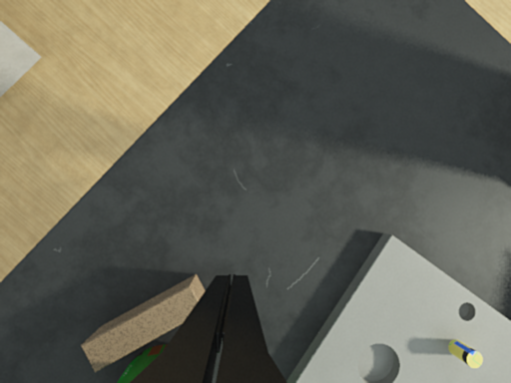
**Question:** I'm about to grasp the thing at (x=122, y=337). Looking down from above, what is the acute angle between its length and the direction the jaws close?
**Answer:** approximately 28 deg

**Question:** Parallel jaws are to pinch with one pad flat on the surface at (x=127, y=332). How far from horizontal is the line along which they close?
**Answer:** approximately 90 deg

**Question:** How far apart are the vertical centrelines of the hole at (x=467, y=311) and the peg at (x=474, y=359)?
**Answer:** approximately 1.0 in

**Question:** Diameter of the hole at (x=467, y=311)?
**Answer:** approximately 0.5 in

